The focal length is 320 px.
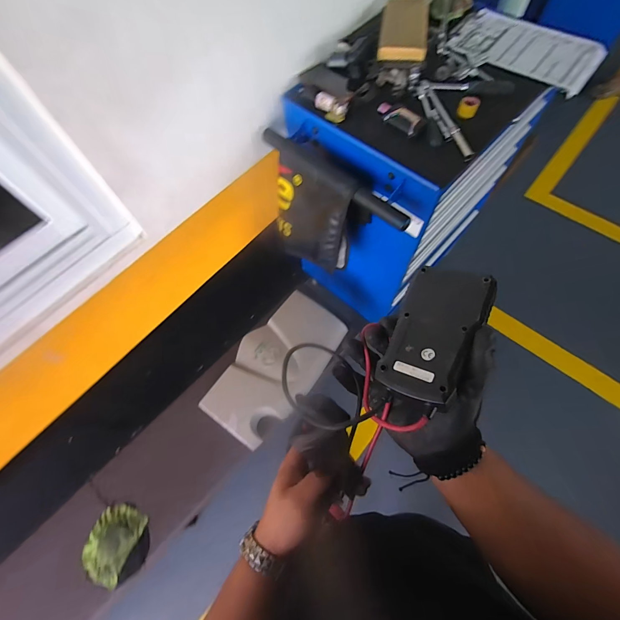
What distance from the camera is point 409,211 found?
29.17 inches

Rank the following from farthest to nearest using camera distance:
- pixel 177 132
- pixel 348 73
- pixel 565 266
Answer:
pixel 565 266 → pixel 348 73 → pixel 177 132

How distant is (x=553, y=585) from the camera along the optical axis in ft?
1.094

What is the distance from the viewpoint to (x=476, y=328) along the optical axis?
0.298 meters

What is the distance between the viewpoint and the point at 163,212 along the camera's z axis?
74.8 cm

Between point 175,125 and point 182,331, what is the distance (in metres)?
1.191

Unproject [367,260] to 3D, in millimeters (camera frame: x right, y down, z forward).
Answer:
(214, -183, 1185)

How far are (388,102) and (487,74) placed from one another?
273 millimetres

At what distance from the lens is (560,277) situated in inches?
72.64

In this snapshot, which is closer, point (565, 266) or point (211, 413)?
point (211, 413)

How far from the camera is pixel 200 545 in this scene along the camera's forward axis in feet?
4.104

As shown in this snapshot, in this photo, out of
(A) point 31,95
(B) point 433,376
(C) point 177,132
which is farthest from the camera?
(C) point 177,132

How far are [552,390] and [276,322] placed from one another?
1.366m

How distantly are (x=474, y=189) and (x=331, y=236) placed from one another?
0.667 metres

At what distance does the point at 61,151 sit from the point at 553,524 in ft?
2.716

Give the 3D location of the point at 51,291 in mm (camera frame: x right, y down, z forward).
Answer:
(-544, -38, 667)

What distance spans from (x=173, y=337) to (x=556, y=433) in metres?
1.947

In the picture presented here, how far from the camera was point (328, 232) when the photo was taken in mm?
815

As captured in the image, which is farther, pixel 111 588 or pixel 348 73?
pixel 111 588

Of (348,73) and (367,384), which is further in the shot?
(348,73)

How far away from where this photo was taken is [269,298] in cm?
204.1

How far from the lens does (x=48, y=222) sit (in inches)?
24.00

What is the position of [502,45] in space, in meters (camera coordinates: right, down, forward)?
(0.496, -0.682, 0.819)
